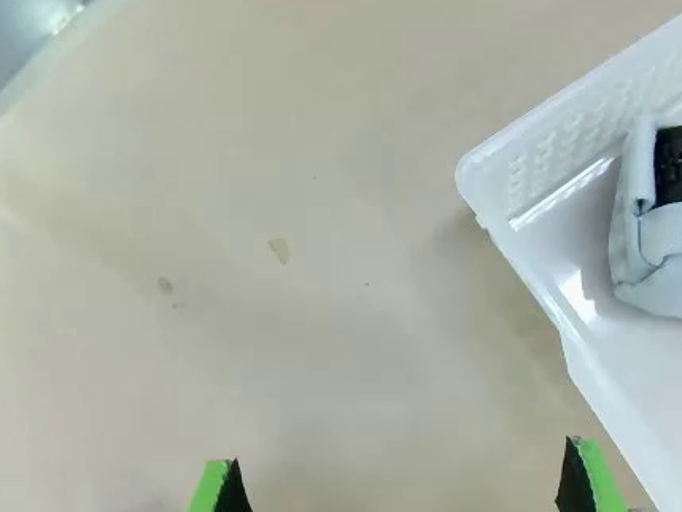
- 3D dist point (363, 460) to point (38, 226) (centimeters): 21.4
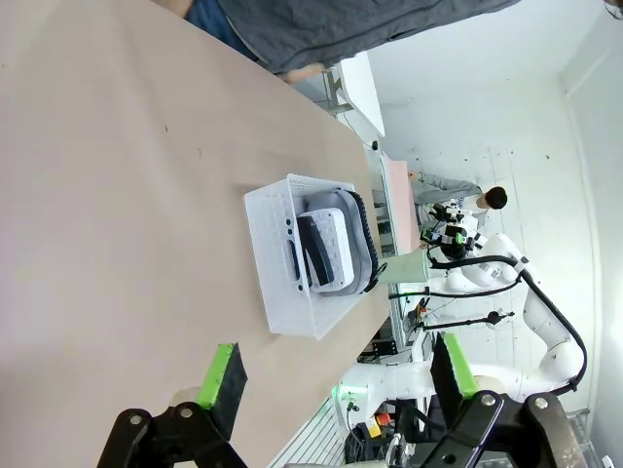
- 3D dist point (88, 165) to point (549, 248) (centimeters): 373.8
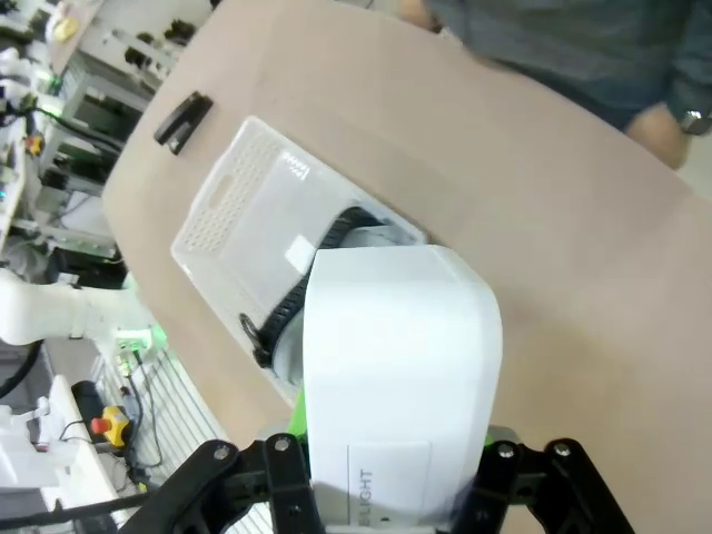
- 3D dist point (170, 88) to point (532, 134) (centimeters): 71.4
